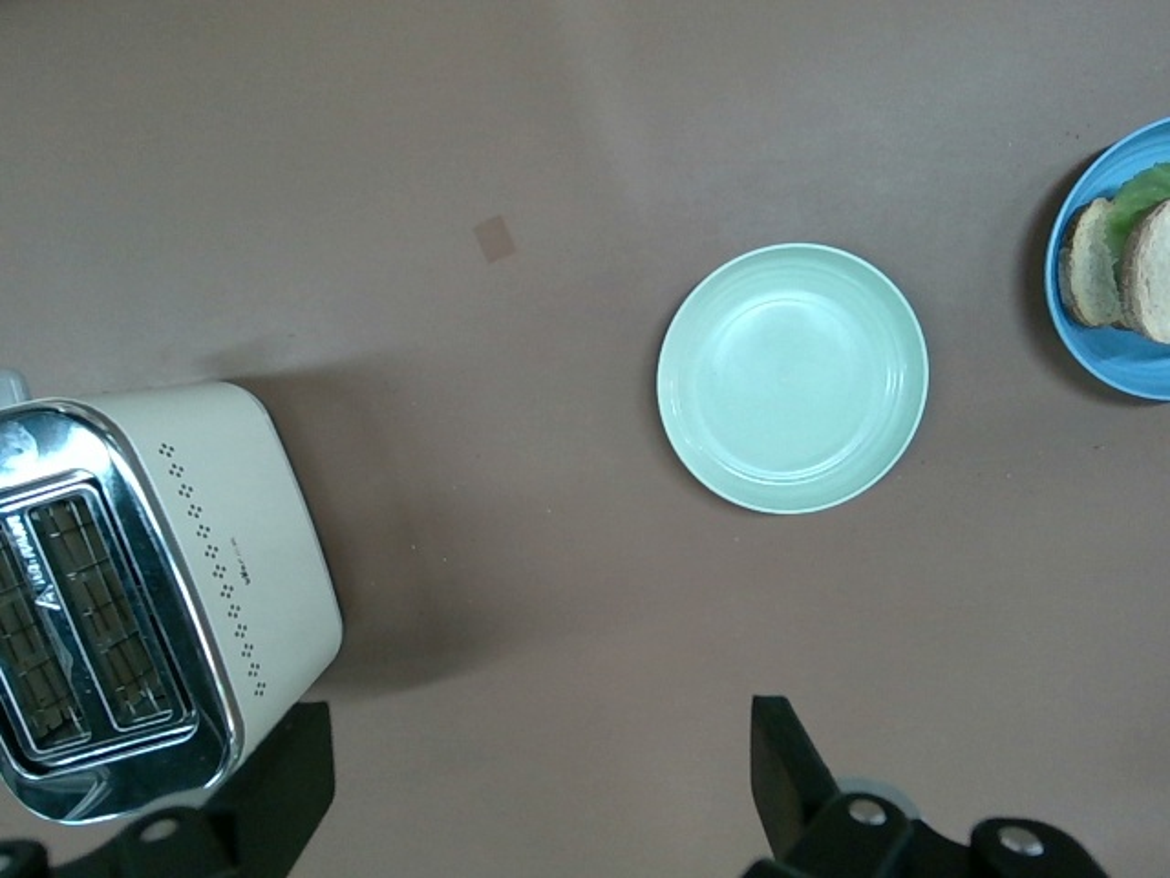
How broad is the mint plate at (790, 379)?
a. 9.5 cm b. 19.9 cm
b. 19.9 cm
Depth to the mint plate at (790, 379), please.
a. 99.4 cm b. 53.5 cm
b. 53.5 cm
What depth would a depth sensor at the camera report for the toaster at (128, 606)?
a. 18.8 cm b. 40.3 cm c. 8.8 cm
b. 40.3 cm
